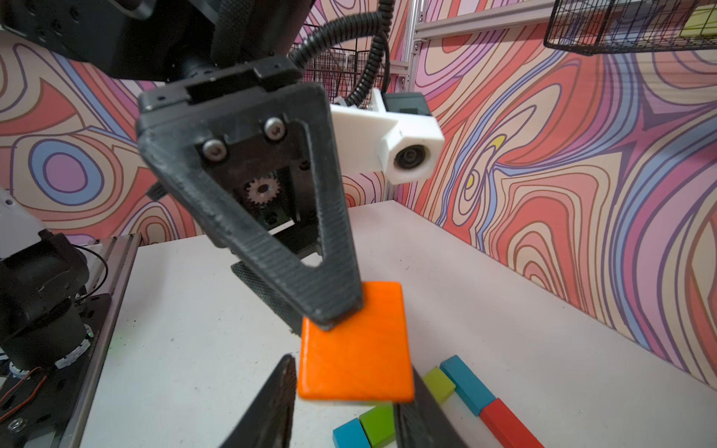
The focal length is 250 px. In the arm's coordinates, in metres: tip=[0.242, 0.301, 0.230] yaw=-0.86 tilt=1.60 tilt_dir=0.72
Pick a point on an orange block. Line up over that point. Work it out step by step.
Orange block: pixel (355, 345)
Spot straight below the gripper: (348, 366)
Offset right in the image: about 0.000 m
Offset up in the image: about -0.011 m, ignoring height (the point only appears above the landing spot because of the viewpoint)
Image right, in the arm's axes = (cos(yaw), sin(yaw)) = (cos(-0.86), sin(-0.86)) = (0.652, -0.758)
Image up, in the arm's axes = (-sin(yaw), cos(yaw)) = (0.758, 0.652)
Move = offset right * image right + offset up * image up = 0.000 * (0.652, -0.758) + (-0.011) * (0.758, 0.652) = (-0.008, -0.007) m
Target = tip + move = (0.242, 0.301) + (-0.008, -0.007) = (0.234, 0.294) m
Length of the move = sqrt((-0.008)^2 + (-0.007)^2) = 0.011 m
Lined up already (within 0.02 m)? 0.011 < 0.02, so yes
